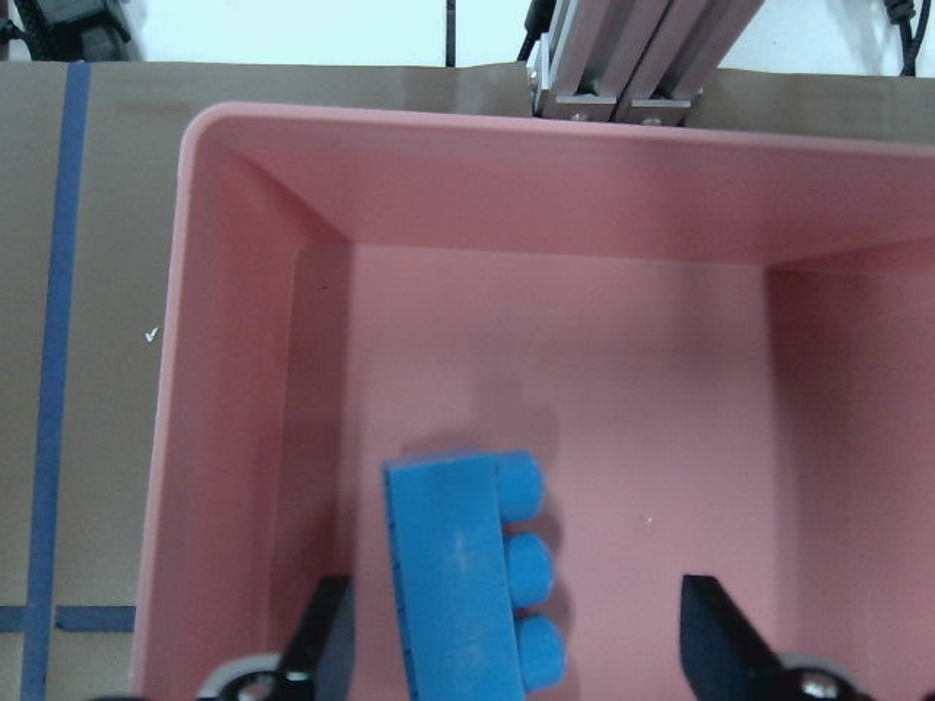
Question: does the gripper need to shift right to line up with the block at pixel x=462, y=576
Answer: no

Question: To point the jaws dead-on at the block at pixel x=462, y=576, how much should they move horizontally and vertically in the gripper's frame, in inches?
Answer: It's 0.6 in left and 1.3 in down in the gripper's frame.

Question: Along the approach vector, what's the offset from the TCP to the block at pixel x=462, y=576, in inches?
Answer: Estimated 3.3 in.

